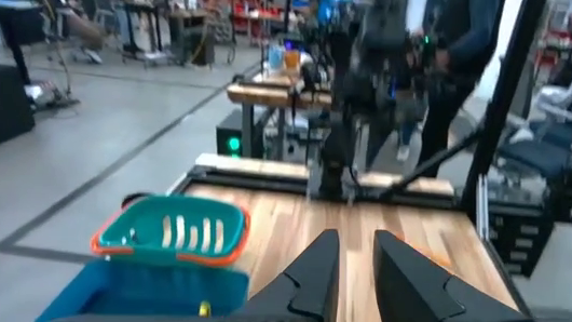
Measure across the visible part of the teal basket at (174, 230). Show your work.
Actual span ≈ 24.0 cm
Opposite edges: (102, 228), (247, 232)
Span in the image = √((247 - 102)² + (232 - 228)²) = 145 px
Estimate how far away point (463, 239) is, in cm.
82.5
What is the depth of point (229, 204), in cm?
67.3
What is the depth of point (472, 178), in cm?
87.9
